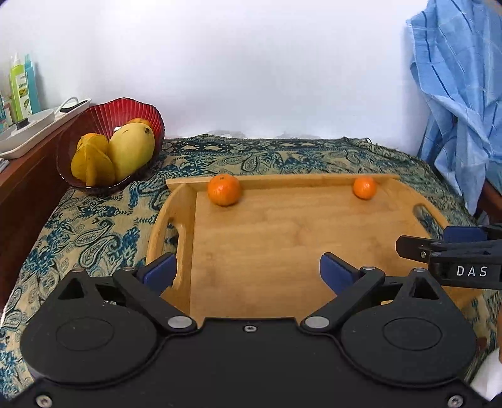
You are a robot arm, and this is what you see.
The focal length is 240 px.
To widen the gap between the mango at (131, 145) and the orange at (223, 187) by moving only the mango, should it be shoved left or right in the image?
left

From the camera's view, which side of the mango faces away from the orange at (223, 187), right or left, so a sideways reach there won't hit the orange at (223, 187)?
left

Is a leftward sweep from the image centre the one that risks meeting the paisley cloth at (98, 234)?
yes

